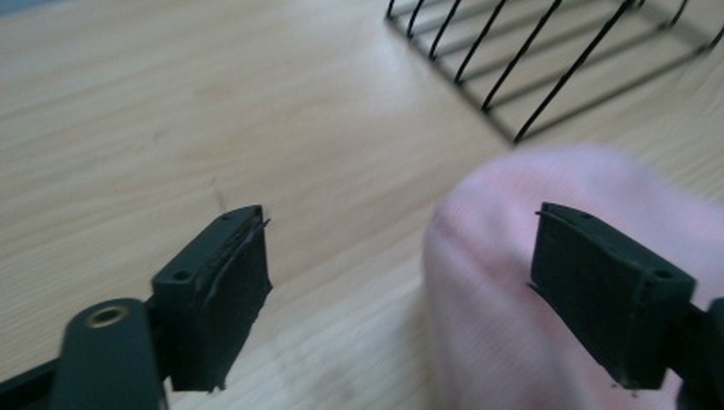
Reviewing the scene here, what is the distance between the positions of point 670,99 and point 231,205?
291 millimetres

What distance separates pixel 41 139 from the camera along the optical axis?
0.239m

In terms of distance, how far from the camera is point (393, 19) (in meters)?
0.300

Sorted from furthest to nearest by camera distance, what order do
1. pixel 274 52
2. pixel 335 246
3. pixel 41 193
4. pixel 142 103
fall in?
pixel 274 52 → pixel 142 103 → pixel 41 193 → pixel 335 246

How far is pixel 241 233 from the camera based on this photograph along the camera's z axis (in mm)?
83

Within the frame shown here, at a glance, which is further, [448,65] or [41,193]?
[448,65]

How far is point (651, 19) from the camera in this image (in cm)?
29.3

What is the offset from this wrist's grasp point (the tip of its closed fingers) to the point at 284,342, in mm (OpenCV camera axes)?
(-46, 56, 56)

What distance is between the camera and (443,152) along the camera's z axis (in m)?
0.226

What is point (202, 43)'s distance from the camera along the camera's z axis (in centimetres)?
29.1

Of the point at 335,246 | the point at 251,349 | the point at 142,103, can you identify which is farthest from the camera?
the point at 142,103

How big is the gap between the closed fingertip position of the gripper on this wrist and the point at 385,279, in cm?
7.7

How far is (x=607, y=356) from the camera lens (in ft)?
0.245

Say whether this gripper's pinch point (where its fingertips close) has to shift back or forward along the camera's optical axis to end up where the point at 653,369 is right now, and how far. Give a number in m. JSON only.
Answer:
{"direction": "back", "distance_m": 0.043}

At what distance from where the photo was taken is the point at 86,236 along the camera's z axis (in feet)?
0.654

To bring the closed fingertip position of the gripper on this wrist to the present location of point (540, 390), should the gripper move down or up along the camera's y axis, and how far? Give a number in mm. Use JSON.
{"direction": "down", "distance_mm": 63}

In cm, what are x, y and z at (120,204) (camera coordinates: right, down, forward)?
(-13.8, 0.0, 21.1)

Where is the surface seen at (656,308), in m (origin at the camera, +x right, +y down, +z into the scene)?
(0.053, 0.019, 0.066)

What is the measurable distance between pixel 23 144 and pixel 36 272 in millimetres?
101

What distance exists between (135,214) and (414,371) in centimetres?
17.1

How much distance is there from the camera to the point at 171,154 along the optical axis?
23.0cm

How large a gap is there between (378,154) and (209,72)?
146mm

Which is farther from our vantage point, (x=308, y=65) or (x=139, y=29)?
(x=139, y=29)

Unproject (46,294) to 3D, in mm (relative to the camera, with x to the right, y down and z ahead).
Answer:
(-156, 45, 183)

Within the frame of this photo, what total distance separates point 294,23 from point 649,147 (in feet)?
0.885

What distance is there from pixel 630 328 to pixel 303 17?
31.3 cm
